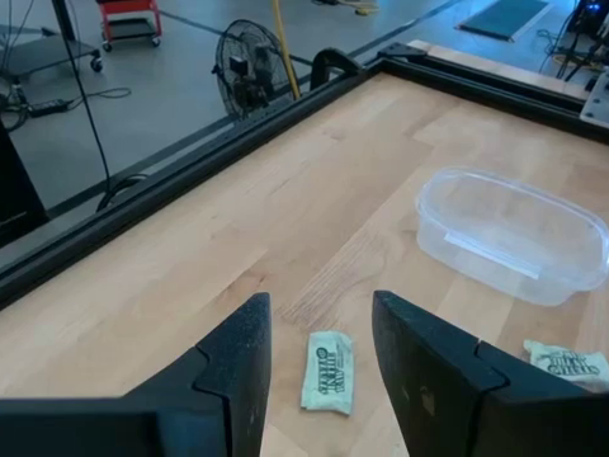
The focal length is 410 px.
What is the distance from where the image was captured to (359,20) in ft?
11.58

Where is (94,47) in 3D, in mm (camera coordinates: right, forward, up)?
(-1416, 2689, 1219)

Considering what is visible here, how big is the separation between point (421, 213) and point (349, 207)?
0.257 ft

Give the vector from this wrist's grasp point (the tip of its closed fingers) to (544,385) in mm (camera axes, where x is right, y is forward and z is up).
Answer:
(31, -49, -2)

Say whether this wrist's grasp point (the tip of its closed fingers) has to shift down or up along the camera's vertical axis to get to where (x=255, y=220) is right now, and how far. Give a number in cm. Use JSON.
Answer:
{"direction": "up", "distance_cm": 2.8}

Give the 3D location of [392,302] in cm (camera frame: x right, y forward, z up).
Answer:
(2.1, 9.8, -1.7)

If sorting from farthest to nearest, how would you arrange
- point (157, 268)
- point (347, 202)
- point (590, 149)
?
point (590, 149), point (347, 202), point (157, 268)

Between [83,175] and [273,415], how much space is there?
71.20 inches

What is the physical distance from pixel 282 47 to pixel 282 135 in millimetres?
837

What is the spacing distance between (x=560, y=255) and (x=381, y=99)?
0.32 m

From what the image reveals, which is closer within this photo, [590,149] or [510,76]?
[590,149]

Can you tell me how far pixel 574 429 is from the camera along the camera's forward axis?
0.04 meters

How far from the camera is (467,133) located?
0.54m

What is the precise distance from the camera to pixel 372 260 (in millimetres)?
360

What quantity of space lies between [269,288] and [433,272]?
0.14m

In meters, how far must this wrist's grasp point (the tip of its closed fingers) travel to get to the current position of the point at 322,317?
0.21

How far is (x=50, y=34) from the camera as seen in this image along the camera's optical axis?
2.60 metres

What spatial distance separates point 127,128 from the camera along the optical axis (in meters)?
2.06

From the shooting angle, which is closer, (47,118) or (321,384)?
(321,384)

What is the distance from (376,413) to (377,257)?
0.14m

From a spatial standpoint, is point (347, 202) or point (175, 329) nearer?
point (175, 329)

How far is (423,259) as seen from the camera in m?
0.37

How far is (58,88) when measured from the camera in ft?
7.60

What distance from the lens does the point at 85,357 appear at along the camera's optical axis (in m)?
0.27

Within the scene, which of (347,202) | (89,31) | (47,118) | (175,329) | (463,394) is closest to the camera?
(463,394)

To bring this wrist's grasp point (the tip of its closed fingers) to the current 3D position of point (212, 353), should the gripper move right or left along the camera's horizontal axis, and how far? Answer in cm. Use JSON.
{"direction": "left", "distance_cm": 2.0}

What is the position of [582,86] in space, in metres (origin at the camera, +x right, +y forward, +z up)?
(0.424, 0.649, 0.216)
